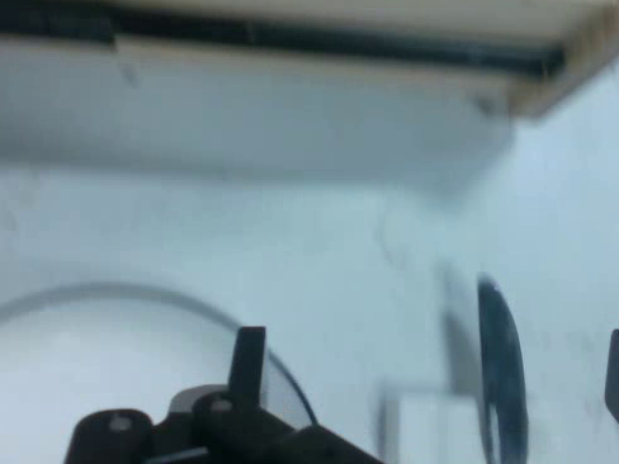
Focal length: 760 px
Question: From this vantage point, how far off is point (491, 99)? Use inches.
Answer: 14.7 in, roughly.

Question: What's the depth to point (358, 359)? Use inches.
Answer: 13.1 in from the camera.

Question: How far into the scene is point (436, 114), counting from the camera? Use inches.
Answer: 14.5 in or so.

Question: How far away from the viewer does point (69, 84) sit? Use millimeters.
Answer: About 346 mm.

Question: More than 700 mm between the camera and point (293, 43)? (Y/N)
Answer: N.

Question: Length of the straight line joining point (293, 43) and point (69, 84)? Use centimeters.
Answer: It comes to 11.2 cm.

